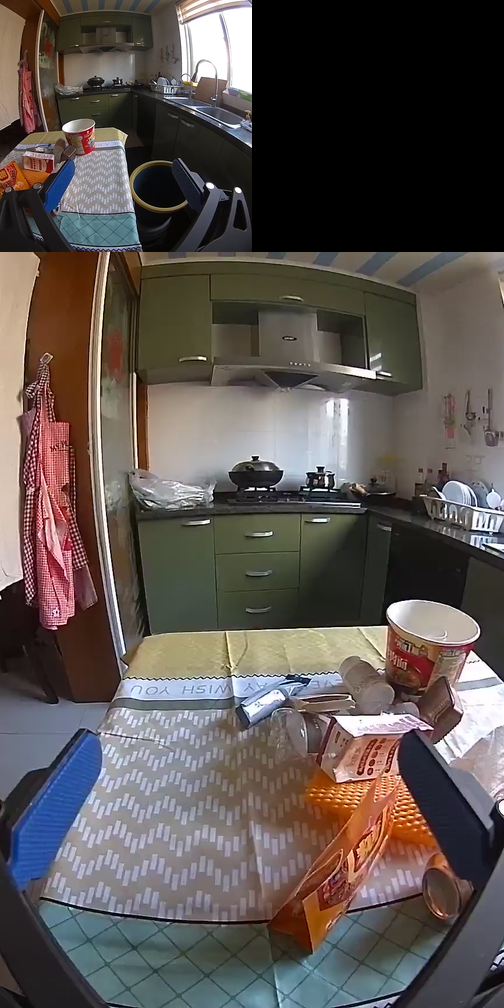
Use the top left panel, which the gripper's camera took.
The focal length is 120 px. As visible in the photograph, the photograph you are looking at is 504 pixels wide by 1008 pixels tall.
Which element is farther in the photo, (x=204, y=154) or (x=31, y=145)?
(x=204, y=154)

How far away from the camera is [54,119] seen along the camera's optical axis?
1.603 m

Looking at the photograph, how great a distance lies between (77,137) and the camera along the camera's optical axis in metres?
0.385

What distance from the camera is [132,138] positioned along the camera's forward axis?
1.985 metres

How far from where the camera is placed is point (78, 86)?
7.164ft

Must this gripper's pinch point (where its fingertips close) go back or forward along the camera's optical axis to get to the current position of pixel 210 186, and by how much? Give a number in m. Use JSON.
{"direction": "back", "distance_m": 0.069}

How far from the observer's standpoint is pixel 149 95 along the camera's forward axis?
1.322m

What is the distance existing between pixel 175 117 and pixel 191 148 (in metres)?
0.264

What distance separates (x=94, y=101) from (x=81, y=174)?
5.532ft

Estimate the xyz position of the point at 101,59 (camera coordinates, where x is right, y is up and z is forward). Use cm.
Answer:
(-48.1, 133.1, 209.9)

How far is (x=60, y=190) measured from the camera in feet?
0.233

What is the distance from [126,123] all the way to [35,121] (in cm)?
151.4

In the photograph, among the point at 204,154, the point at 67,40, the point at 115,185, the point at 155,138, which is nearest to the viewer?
the point at 115,185

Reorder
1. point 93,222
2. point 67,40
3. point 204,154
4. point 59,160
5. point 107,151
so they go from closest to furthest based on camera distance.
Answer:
point 93,222 < point 59,160 < point 107,151 < point 204,154 < point 67,40

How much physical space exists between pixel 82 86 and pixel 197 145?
2036 mm

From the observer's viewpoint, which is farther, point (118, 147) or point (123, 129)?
point (123, 129)

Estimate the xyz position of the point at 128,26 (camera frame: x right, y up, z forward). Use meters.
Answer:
(0.058, 1.881, 1.691)

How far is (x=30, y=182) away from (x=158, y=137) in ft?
3.697

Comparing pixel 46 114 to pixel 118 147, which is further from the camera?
pixel 46 114

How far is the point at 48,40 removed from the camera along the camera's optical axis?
1.138m

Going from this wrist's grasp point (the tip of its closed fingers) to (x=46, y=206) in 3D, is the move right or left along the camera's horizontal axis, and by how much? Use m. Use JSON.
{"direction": "left", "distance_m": 0.045}

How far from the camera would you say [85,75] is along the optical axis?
7.048 ft

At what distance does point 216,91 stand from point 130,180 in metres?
0.997

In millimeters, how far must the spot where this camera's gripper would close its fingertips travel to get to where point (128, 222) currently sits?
180

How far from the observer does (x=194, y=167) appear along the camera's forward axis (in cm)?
65.1

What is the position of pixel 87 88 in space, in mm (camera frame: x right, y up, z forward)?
(-747, 751, 2194)

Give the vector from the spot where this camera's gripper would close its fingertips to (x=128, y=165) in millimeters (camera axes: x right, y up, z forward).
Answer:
(38, -428, 1243)
